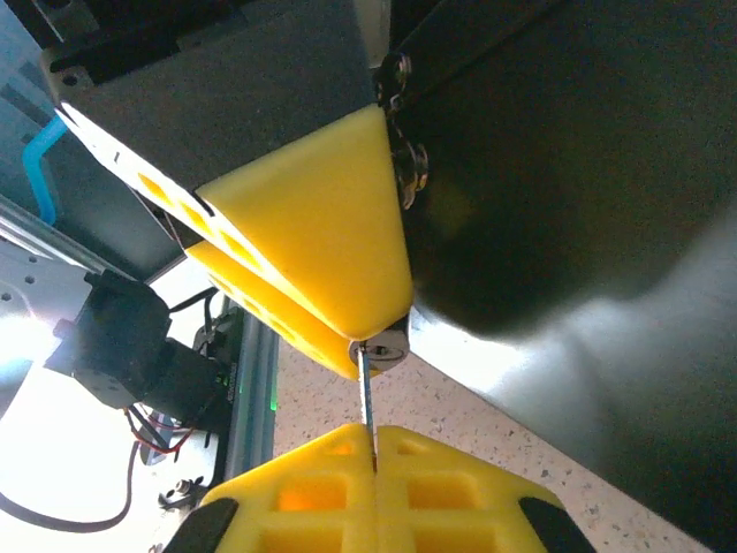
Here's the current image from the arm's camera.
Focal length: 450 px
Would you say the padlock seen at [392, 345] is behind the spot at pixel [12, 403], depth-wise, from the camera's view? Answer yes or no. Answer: No
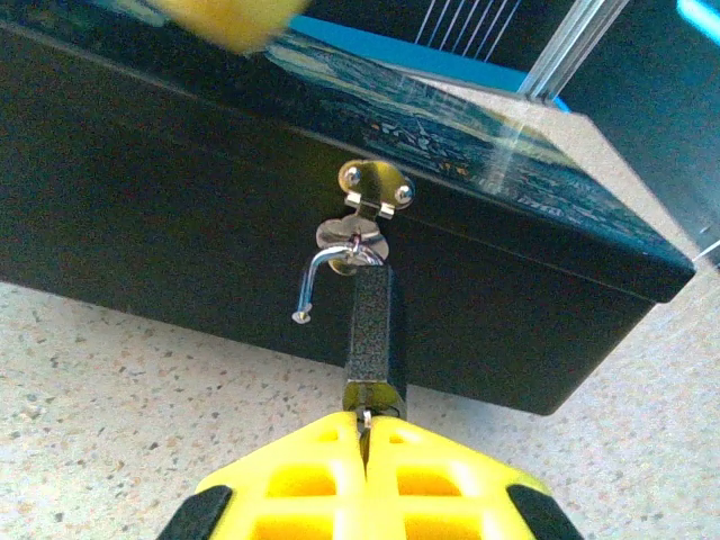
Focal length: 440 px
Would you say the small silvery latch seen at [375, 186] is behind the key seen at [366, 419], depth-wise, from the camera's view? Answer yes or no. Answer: Yes
